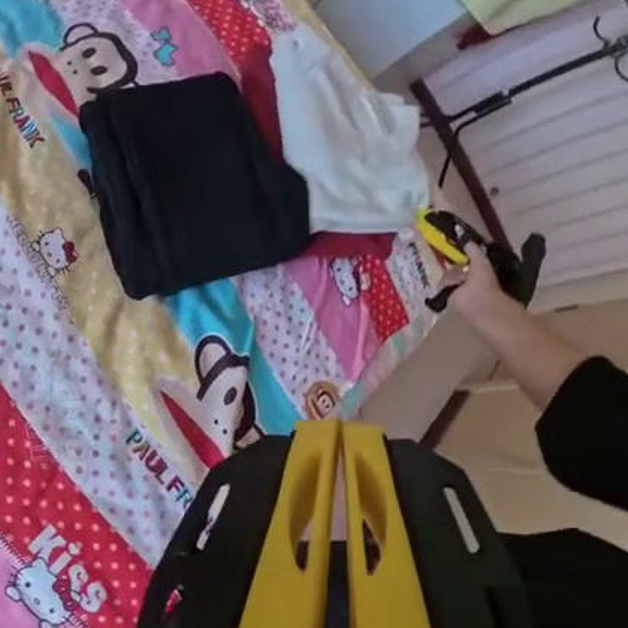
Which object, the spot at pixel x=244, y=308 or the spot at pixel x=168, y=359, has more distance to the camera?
The spot at pixel x=244, y=308.
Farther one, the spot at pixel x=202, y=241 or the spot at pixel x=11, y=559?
The spot at pixel x=202, y=241.
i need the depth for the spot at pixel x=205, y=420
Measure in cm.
54.4 centimetres.
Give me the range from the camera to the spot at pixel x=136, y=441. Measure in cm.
48.2 centimetres.
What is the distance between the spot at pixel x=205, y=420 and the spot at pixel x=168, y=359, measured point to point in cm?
9.5 centimetres.
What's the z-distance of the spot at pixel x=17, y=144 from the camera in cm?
47.8 centimetres.
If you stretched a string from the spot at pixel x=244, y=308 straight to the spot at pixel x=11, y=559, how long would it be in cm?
45.0 centimetres.
